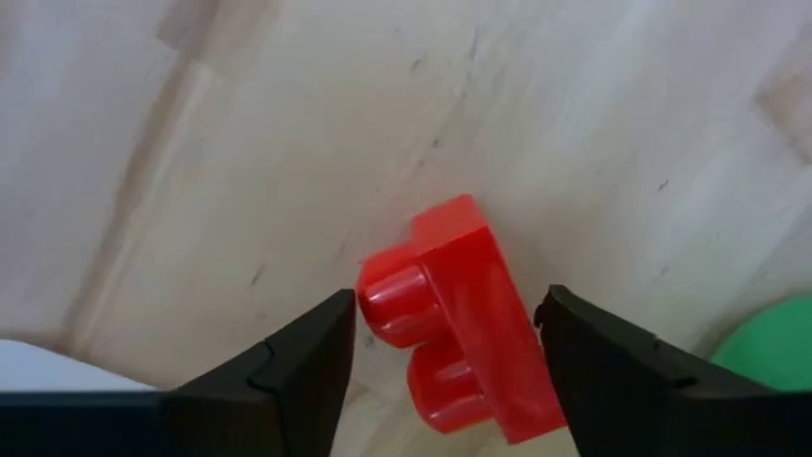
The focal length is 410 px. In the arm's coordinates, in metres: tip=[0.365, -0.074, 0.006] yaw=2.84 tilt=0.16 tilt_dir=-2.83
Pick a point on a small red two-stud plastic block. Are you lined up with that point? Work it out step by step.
Small red two-stud plastic block: at (457, 323)
Where the gripper would land: (447, 303)
Offset right in the image ≈ 0.000 m
Offset up in the image ≈ 0.001 m
Image right, in the arm's axes = (cos(yaw), sin(yaw)) = (cos(2.84), sin(2.84)) = (-0.955, 0.297)
Image up, in the arm's axes = (-sin(yaw), cos(yaw)) = (-0.297, -0.955)
Move = offset right * image right + offset up * image up = 0.000 * (-0.955, 0.297) + 0.001 * (-0.297, -0.955) = (0.000, -0.001) m
New position = tip + move = (0.365, -0.074) + (0.000, -0.001) = (0.365, -0.075) m
Distance to move = sqrt(0.000^2 + (-0.001)^2) = 0.001 m
Lined up (within 0.02 m)? 0.001 < 0.02, so yes
